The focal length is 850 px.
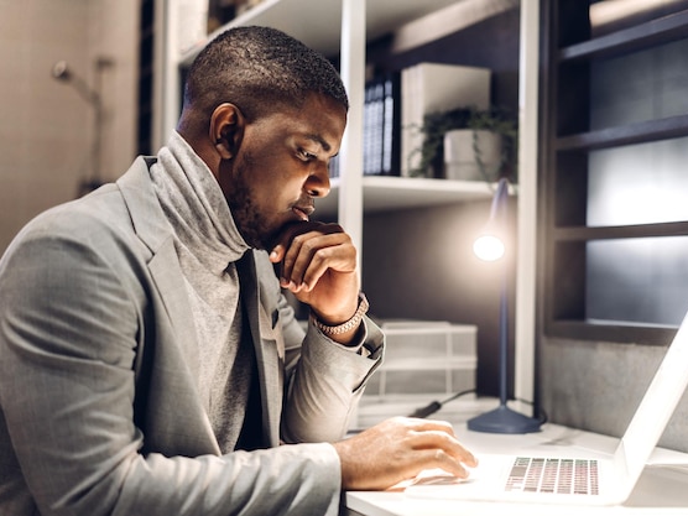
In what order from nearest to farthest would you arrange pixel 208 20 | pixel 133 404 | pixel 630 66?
pixel 133 404
pixel 208 20
pixel 630 66

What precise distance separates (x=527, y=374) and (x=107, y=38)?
81.7 inches

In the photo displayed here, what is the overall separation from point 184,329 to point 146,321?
60 mm

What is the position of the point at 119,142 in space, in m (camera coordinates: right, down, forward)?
(-0.77, -0.39, 2.93)

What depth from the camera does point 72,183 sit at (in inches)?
122

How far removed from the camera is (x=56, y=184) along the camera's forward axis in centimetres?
308

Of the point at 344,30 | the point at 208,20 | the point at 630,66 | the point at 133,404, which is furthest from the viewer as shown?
the point at 630,66

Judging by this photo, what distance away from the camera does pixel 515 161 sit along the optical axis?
1.85 metres

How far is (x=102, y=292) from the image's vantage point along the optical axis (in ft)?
3.28

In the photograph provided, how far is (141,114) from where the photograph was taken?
2.79 metres

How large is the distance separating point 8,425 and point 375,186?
2.97ft

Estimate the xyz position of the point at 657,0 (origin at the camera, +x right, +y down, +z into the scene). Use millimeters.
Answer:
(635, -521, 1721)

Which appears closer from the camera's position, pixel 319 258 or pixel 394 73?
pixel 319 258

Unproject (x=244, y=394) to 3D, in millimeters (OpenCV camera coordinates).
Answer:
(-154, 210, 1321)

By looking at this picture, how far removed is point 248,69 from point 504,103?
0.92 metres

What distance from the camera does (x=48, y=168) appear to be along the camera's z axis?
10.1 feet

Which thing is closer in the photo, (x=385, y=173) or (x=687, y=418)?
(x=687, y=418)

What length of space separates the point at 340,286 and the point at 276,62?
37cm

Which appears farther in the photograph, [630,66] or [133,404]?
[630,66]

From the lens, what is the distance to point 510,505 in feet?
3.49

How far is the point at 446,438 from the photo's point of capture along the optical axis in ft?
3.81

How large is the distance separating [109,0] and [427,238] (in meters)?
1.66

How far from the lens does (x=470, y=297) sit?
205 centimetres
